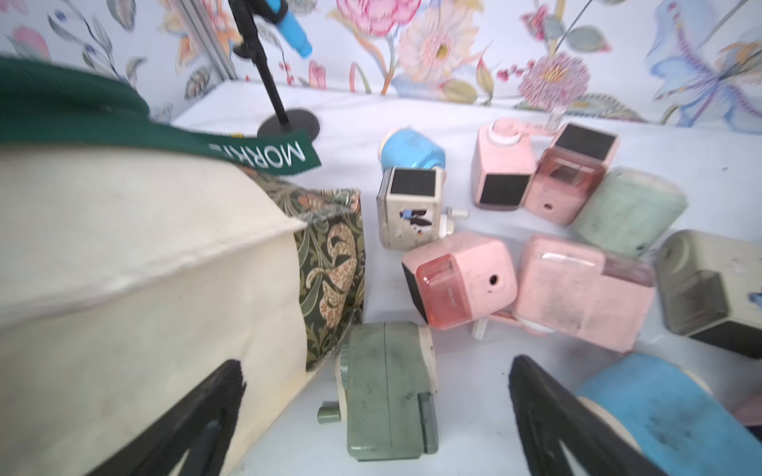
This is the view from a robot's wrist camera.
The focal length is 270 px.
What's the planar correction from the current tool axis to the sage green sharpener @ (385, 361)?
The alignment correction needed for the sage green sharpener @ (385, 361) in the gripper frame is 1 cm to the right and 8 cm down.
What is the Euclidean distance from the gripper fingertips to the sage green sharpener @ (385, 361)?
The sage green sharpener @ (385, 361) lies roughly 11 cm from the fingertips.
